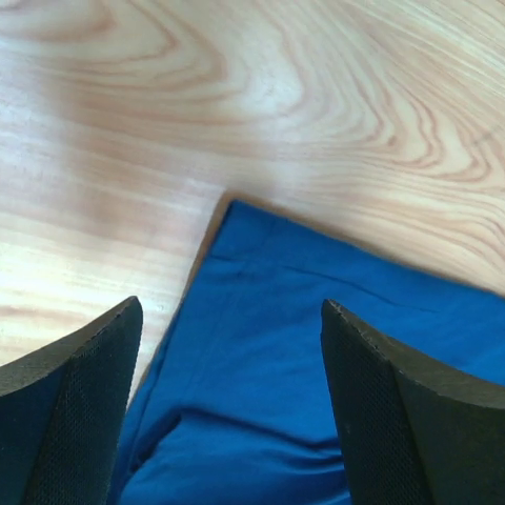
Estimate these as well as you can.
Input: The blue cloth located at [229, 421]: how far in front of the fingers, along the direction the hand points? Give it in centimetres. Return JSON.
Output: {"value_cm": 0.9}
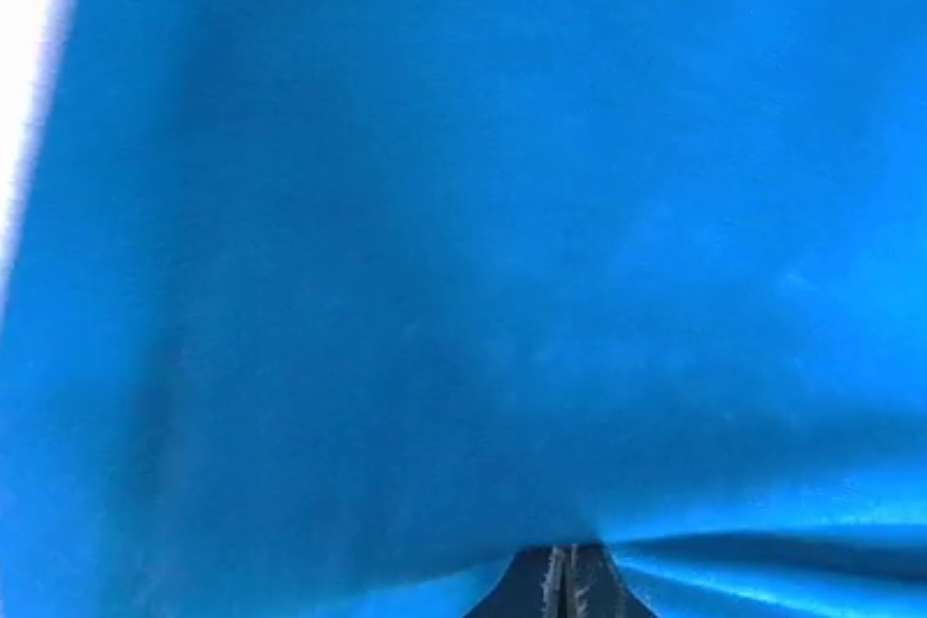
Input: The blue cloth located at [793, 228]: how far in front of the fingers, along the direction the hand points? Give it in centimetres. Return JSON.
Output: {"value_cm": 1.7}
